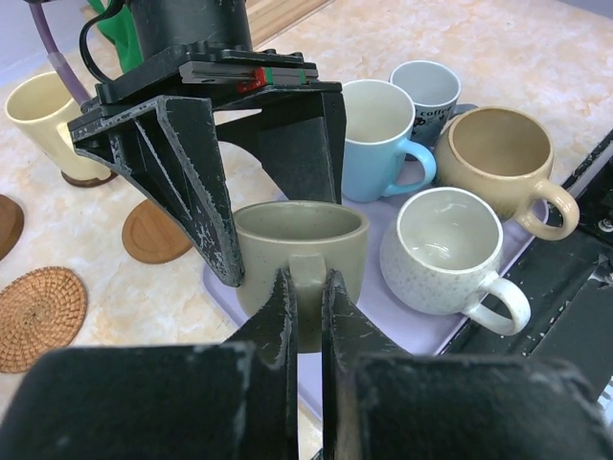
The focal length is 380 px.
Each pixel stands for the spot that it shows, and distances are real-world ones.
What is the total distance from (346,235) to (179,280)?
0.902ft

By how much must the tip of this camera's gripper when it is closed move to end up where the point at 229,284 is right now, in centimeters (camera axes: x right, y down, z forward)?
(-3.6, 0.4, 1.2)

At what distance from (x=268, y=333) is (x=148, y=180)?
12.2 centimetres

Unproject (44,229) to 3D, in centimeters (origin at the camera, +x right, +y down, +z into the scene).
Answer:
(-31.1, -0.1, 43.1)

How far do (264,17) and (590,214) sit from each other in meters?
0.488

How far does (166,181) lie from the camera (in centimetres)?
16.7

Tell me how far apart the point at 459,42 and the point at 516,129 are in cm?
26.2

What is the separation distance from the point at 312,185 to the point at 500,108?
0.746 feet

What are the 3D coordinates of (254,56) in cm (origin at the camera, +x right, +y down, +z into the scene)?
(-2.5, -7.7, 16.4)

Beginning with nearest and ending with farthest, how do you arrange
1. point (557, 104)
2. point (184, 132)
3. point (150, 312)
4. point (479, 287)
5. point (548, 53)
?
1. point (184, 132)
2. point (479, 287)
3. point (150, 312)
4. point (557, 104)
5. point (548, 53)

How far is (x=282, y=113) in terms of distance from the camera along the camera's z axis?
8.21 inches

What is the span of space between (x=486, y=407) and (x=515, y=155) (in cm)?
36.6

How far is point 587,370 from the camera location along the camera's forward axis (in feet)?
0.965

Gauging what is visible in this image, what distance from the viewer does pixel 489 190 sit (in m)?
0.304

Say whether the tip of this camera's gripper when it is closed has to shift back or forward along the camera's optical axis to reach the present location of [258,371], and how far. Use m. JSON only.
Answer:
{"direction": "back", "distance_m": 0.116}

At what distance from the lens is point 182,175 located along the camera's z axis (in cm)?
15.6

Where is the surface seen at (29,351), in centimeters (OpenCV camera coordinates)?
(-26.8, 11.4, 35.1)

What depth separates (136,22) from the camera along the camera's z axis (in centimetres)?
17.8

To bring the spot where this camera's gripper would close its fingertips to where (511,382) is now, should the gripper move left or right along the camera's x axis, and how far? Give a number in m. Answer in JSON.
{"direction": "right", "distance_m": 0.016}

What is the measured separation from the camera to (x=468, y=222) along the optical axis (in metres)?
0.304

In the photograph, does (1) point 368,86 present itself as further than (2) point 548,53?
No

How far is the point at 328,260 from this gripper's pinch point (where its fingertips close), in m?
0.009

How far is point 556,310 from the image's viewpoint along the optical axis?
12.75 inches

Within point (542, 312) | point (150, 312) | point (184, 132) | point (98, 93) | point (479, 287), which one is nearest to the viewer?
point (184, 132)

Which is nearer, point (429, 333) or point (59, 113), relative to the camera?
point (429, 333)

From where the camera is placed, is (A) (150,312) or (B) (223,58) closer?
(B) (223,58)

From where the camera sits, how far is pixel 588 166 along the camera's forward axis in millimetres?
400
